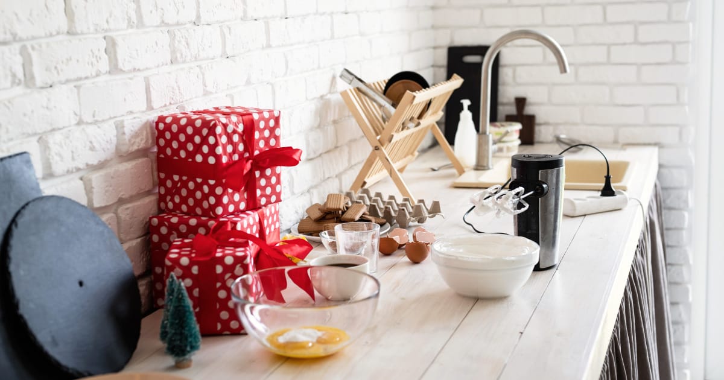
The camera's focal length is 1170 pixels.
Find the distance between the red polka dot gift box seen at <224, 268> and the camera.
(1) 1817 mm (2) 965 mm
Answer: 1
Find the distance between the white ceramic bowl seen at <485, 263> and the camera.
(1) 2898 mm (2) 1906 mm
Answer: 2
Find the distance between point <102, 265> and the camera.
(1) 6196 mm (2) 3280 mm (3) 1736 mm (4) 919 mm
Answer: 3
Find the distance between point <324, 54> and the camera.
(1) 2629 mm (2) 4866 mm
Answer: 1
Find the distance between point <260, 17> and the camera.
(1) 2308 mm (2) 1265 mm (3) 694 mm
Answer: 1
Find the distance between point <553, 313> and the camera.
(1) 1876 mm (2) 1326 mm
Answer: 1
